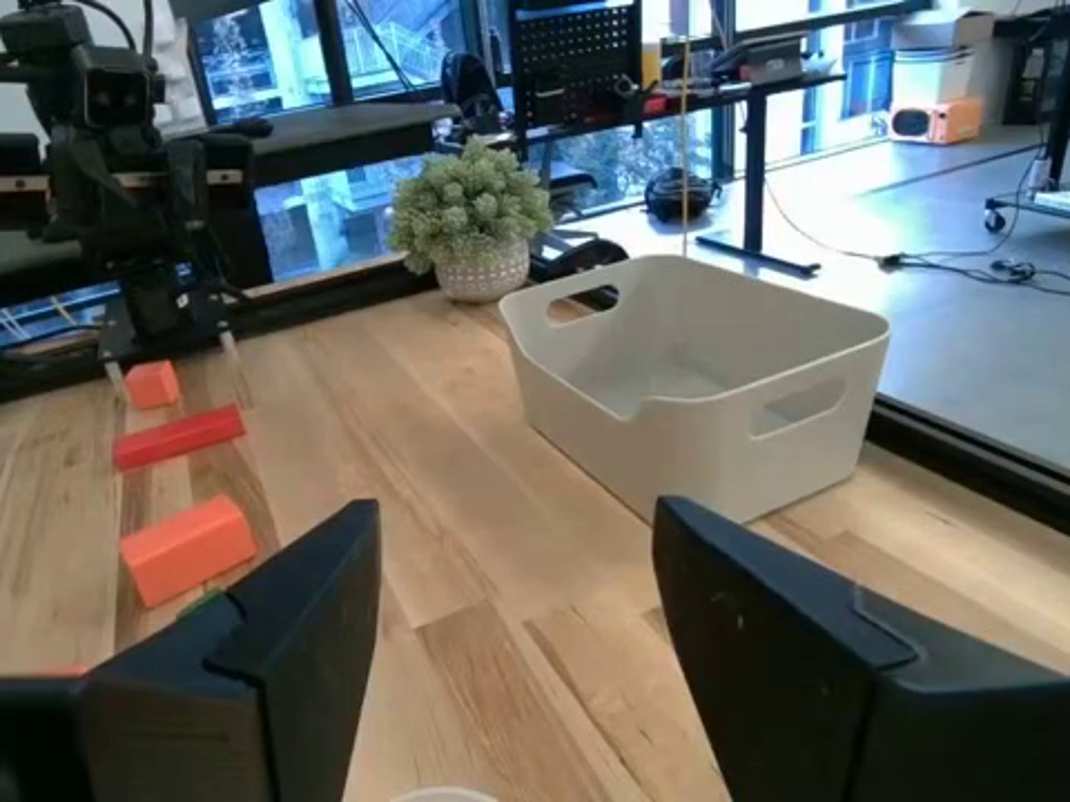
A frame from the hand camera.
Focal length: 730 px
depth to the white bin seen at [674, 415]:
13 in
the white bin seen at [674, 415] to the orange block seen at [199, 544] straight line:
10 in
